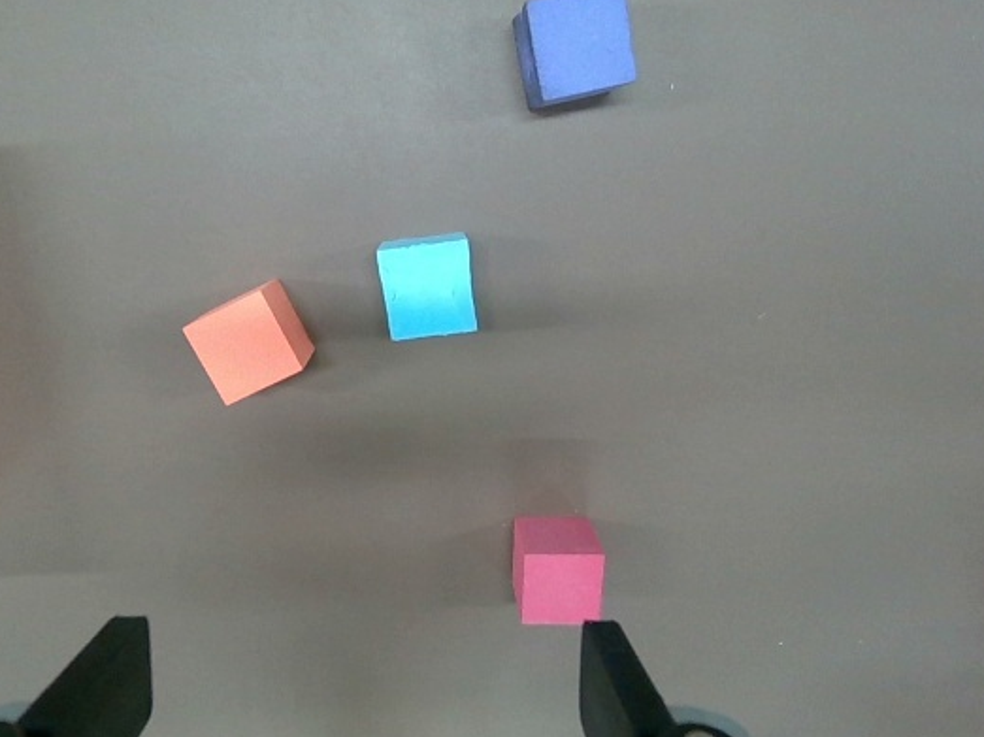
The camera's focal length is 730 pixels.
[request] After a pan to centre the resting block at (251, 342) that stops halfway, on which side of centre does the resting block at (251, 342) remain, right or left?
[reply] left
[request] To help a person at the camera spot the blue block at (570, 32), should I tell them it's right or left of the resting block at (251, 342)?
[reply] right
